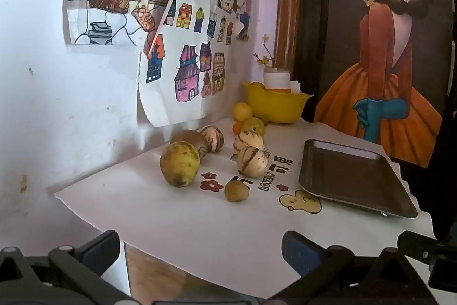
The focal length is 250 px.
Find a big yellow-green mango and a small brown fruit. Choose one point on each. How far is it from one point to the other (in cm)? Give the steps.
Big yellow-green mango: at (179, 165), depth ≈ 30.7 cm
Small brown fruit: at (236, 191), depth ≈ 30.1 cm
Difference across the image ≈ 7.5 cm
Depth difference = 30.7 − 30.1 = 0.6 cm
Straight-line distance = √(difference across the image² + depth difference²) = √(7.5² + 0.6²) = 7.5 cm
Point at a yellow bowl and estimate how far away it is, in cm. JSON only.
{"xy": [277, 104], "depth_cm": 66.0}
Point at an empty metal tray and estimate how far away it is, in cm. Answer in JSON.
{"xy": [356, 179], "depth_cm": 40.9}
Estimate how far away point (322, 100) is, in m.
0.95
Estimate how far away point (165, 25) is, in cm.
35.8
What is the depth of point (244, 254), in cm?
22.5
